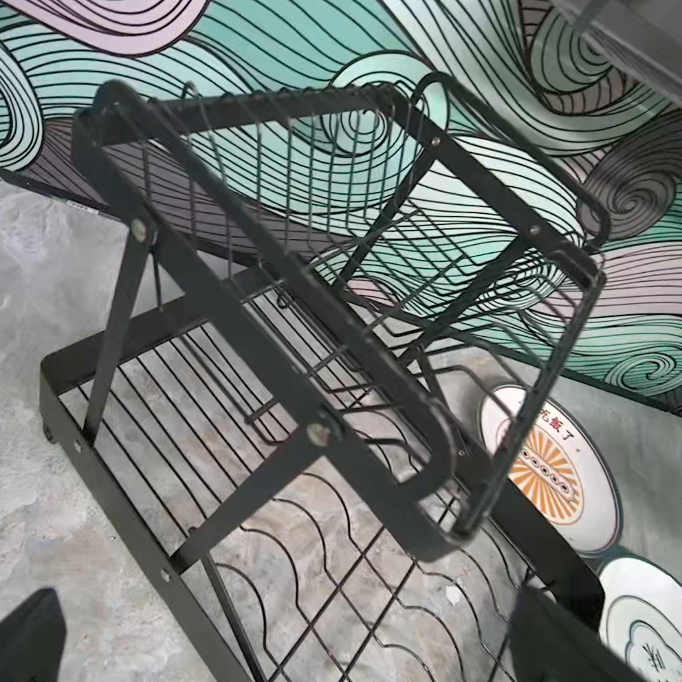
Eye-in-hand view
Measure the gap from the fingertips to the dish rack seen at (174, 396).
1) 147.5 cm
2) 31.9 cm
3) 53.2 cm
4) 88.6 cm
2)
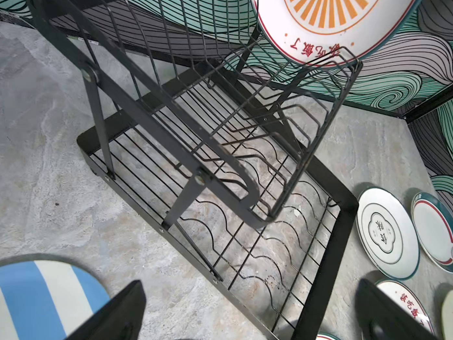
Measure the gap from the fingertips to the round white teal-rimmed ceramic plate seen at (331, 7).
1) 19.2 cm
2) 30.1 cm
2)
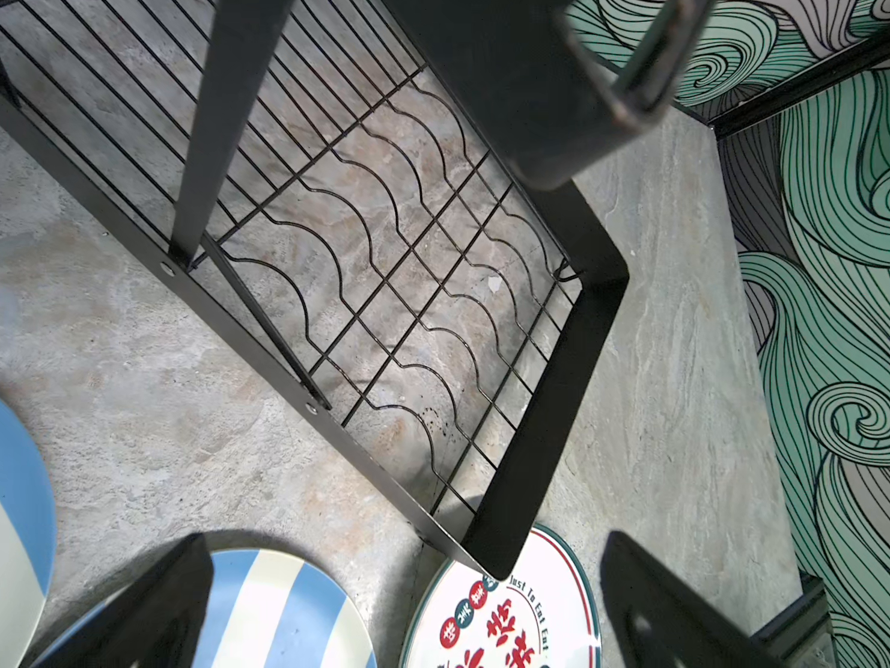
Measure the gap from the fingertips to the dish rack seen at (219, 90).
1) 101.0 cm
2) 22.1 cm
3) 47.3 cm
4) 10.4 cm
4)
